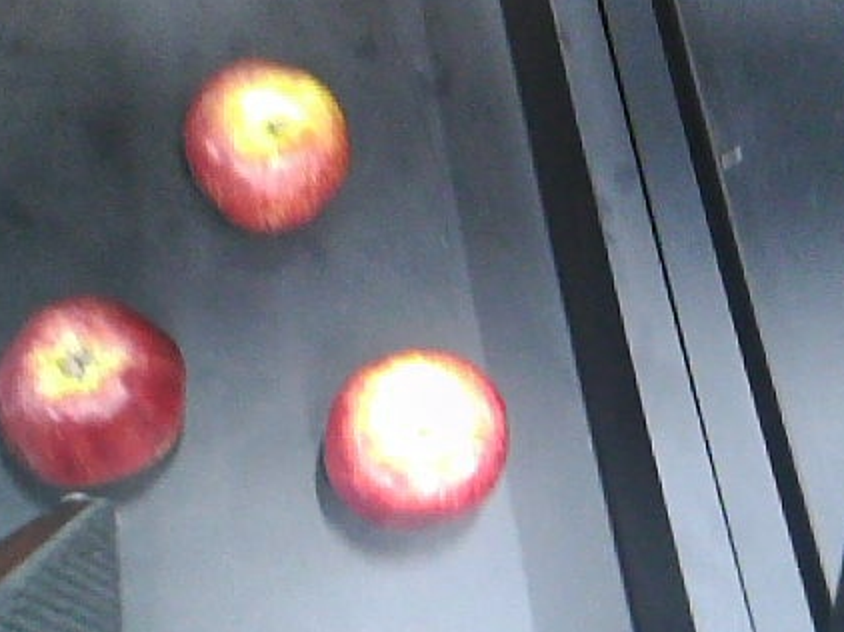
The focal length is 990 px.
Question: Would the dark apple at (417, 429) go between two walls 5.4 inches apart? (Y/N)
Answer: Y

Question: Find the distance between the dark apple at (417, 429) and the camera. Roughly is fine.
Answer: 16 inches

